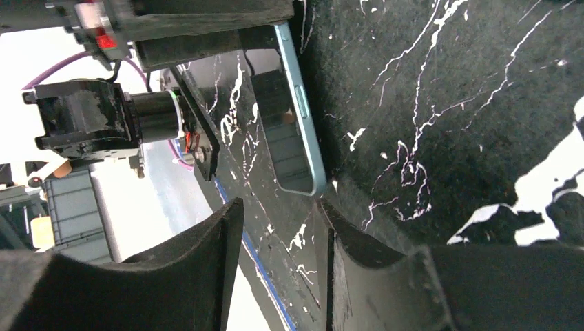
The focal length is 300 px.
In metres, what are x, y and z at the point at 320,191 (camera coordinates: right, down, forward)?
(0.017, 0.014, 0.178)

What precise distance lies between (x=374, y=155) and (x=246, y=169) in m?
0.157

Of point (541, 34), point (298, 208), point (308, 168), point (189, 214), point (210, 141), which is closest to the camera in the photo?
point (541, 34)

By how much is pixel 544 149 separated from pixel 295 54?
0.125 m

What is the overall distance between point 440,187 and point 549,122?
0.044 m

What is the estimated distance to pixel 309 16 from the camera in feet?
0.538

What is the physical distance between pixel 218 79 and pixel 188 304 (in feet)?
0.829

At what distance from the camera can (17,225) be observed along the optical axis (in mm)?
2441

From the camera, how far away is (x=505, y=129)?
100mm

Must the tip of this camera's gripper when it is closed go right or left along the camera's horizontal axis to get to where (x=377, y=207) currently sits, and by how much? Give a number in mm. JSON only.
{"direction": "right", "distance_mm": 52}

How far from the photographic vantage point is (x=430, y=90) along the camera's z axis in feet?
0.389

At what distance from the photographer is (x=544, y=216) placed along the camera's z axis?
0.097 metres

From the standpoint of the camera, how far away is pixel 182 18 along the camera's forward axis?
120mm

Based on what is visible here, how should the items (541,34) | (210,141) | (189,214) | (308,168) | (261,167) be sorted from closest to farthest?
(541,34)
(308,168)
(261,167)
(210,141)
(189,214)

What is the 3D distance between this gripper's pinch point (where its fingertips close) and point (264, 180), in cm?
10.9

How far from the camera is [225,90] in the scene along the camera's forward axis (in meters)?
0.279

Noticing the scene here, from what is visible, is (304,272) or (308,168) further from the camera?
(304,272)

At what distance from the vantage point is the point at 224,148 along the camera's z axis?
321mm

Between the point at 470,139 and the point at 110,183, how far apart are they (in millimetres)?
2640

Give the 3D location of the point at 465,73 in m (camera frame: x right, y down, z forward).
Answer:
(0.062, -0.034, 0.106)

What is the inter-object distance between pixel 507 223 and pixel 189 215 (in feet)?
1.646

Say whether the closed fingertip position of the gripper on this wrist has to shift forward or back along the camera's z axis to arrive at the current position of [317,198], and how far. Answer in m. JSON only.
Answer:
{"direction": "forward", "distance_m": 0.049}

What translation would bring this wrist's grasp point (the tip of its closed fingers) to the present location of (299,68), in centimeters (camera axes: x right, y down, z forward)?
(1.2, -7.8, 3.2)

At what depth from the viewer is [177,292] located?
62 millimetres

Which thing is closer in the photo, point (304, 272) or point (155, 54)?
point (155, 54)

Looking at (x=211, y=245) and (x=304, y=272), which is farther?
(x=304, y=272)

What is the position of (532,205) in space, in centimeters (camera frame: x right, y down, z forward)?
(8.0, 1.2, 9.9)
